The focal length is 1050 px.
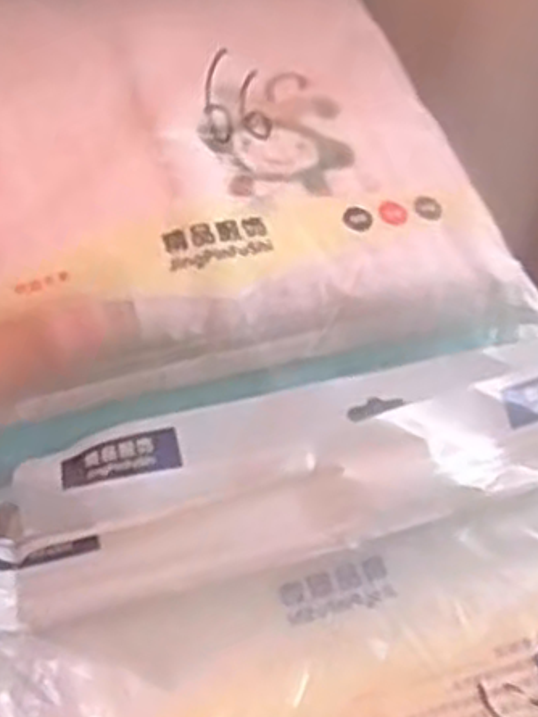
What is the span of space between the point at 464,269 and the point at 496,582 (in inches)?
5.44

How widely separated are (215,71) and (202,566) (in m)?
0.229

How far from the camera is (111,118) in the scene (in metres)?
0.473

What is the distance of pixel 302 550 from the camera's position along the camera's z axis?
0.394 metres

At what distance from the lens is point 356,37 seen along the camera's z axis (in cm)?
55.4

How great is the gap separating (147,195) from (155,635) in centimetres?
18.4

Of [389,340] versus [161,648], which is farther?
[389,340]

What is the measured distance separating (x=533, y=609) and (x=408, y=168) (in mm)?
207

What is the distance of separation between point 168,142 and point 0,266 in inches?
3.70

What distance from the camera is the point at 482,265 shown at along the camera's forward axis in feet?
1.555

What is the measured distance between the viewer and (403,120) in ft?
1.695

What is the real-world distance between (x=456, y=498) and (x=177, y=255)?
0.484 feet

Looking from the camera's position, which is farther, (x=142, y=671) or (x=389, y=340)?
(x=389, y=340)

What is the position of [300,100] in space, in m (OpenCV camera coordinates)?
(0.014, -0.116, 0.506)

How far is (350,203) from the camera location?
0.470 m

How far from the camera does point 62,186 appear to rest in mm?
450

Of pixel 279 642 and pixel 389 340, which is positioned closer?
pixel 279 642

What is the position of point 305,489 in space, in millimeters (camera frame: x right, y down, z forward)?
(14, 50, 396)

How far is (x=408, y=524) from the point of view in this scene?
402 millimetres

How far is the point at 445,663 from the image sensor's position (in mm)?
393

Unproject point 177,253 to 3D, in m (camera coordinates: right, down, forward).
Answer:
(-0.037, -0.041, 0.433)
